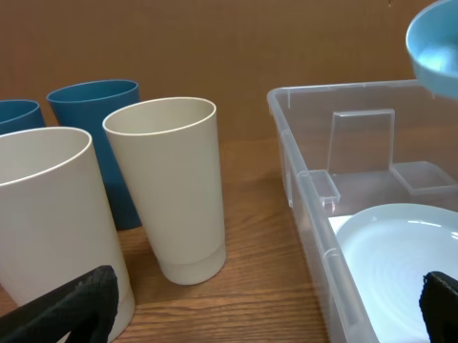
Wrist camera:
Question: If the camera panned left, would the plate at <403, 239>'s distance from the centre of the view grow? Answer in JSON.
Answer: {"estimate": "yes"}

Question: Which half of the picture would contain the part of the container at <384, 144>, right or left, after a flip that keeps the left and right edges where they are? Answer in JSON.
Answer: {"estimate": "right"}

